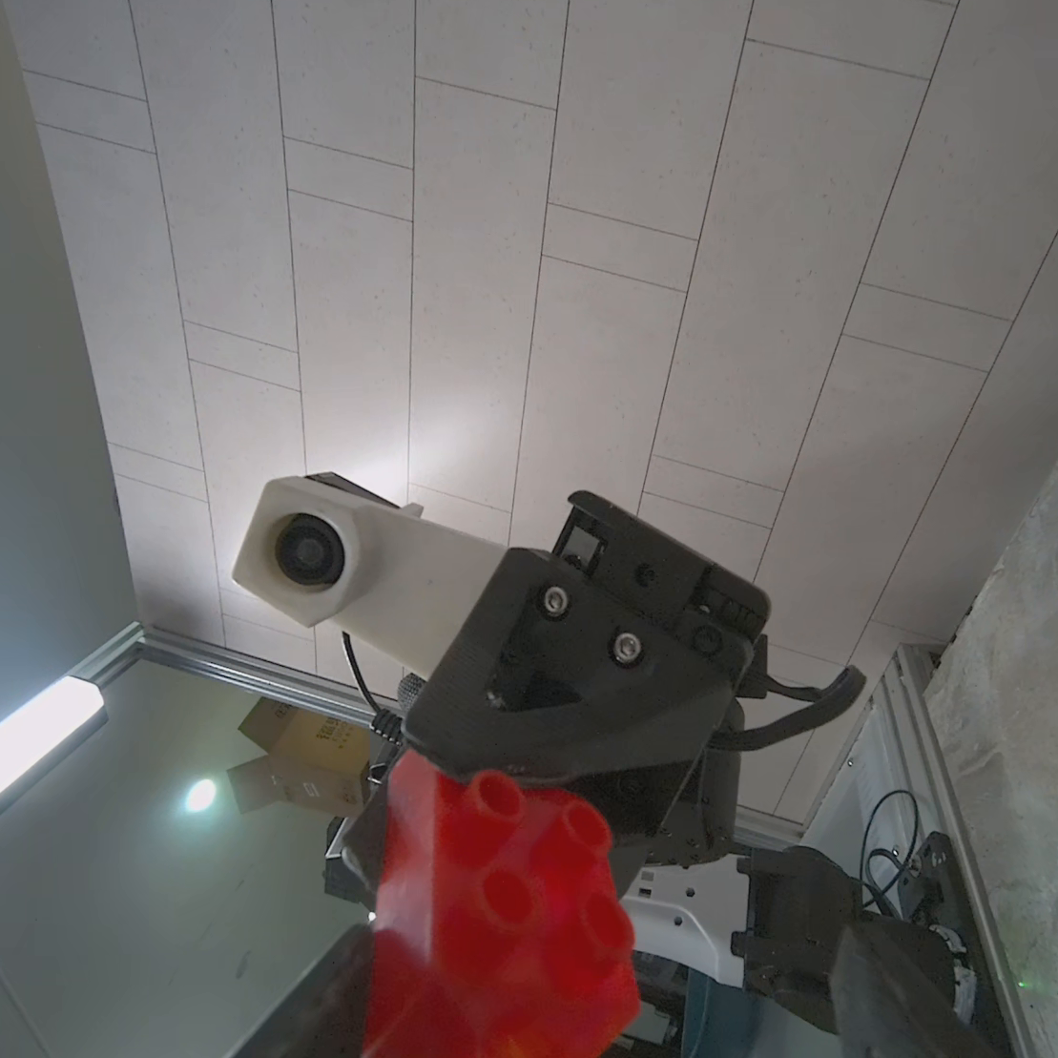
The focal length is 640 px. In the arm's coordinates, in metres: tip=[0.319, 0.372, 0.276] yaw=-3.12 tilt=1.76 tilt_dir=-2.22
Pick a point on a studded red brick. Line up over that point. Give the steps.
Studded red brick: pixel (505, 921)
Spot straight below the gripper: (614, 949)
Gap right in the image ≈ 0.001 m
Gap up in the image ≈ -0.007 m (as if seen from straight overhead; perspective puts the point's pixel above the landing spot)
Image right, in the arm's axes = (cos(yaw), sin(yaw)) = (cos(-3.12), sin(-3.12)) = (-1.000, -0.022)
Image up, in the arm's axes = (-sin(yaw), cos(yaw)) = (0.022, -1.000)
Move = gap right × image right + gap up × image up = 0.001 × (-1.000, -0.022) + (-0.007) × (0.022, -1.000) = (-0.001, 0.007) m
New position = tip + move = (0.319, 0.372) + (-0.001, 0.007) = (0.318, 0.379) m
Length of the move = √((-0.001)² + 0.007²) = 0.007 m
Already lined up (within 0.02 m)? 0.007 < 0.02, so yes
